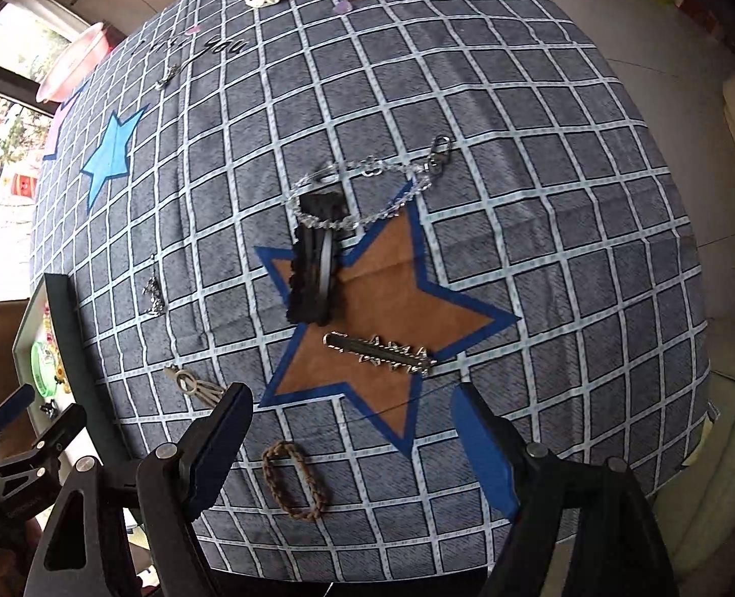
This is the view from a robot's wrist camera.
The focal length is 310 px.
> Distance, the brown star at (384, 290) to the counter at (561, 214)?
I get 12 centimetres.
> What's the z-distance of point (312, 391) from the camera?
Roughly 19 centimetres from the viewpoint.
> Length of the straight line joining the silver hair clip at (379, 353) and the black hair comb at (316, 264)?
Approximately 6 centimetres.
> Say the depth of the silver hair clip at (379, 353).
The depth is 17 centimetres.
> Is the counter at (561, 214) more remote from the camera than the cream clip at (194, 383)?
no
